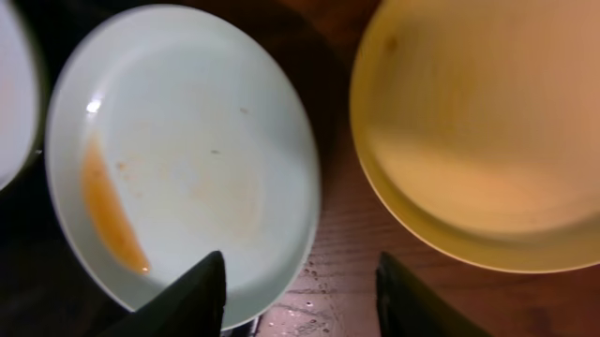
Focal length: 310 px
gripper lateral delta to the yellow plate at <565, 252>: right: 15 cm
sensor-to-yellow plate at <565, 252> distance: 17 cm
